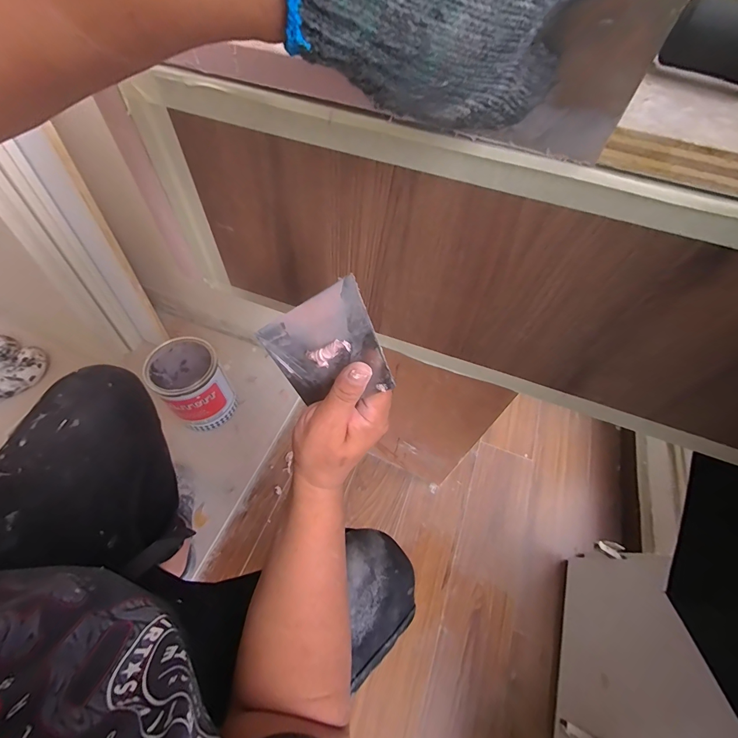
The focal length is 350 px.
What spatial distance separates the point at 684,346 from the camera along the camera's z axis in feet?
0.918

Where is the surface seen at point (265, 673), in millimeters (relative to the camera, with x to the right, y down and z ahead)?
(-85, 250, 291)

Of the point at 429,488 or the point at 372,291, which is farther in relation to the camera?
the point at 429,488

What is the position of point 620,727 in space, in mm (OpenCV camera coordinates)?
(449, 640, 633)

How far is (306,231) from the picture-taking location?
32.4 cm

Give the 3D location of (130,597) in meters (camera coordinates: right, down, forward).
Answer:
(-0.228, 0.219, 0.339)

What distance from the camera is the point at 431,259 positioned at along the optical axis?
299mm

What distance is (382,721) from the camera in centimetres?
67.0

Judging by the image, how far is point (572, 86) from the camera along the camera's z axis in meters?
0.172

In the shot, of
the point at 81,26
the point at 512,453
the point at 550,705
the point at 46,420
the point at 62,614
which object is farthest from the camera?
the point at 512,453

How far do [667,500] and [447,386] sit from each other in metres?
0.667

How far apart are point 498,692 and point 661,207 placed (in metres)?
0.872

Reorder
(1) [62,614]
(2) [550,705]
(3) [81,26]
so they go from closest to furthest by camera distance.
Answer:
(3) [81,26], (1) [62,614], (2) [550,705]

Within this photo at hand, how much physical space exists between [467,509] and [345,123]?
873 mm

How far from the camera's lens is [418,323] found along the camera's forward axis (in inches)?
14.43

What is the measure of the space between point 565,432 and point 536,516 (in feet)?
0.888

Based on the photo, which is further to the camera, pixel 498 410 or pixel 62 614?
pixel 498 410

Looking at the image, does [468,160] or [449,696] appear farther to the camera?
[449,696]

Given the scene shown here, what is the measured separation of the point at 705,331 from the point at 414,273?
224mm

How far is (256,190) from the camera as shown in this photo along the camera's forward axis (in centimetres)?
31.3

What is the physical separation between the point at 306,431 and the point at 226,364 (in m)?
0.887

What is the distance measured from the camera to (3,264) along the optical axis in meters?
1.053

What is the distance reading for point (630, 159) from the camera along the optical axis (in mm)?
202
